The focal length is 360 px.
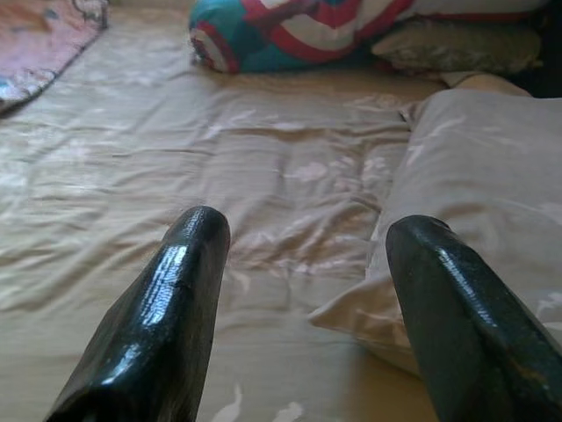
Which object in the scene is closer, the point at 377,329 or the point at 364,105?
the point at 377,329

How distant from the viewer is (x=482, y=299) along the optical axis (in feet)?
0.21

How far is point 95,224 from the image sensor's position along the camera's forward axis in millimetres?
512

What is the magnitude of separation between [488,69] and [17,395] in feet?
3.66

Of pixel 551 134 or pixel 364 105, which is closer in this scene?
pixel 551 134

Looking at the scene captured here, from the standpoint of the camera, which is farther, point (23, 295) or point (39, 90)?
point (39, 90)

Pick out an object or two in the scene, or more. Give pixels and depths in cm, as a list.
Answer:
- pillow (492,175): 46.0 cm

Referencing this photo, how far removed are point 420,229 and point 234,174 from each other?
551 millimetres

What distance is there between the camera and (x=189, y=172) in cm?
61.9

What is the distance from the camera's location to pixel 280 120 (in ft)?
2.50

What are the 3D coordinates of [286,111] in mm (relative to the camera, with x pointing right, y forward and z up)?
(13, 794, 227)

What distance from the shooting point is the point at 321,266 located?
1.564ft

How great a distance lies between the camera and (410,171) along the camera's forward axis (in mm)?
519

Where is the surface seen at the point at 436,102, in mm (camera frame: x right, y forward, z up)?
(304, 677, 212)

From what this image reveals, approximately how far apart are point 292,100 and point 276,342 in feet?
1.96

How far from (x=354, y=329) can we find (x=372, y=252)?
159 mm

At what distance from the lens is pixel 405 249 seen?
3.65 inches

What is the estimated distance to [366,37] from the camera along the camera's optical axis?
2.871 feet
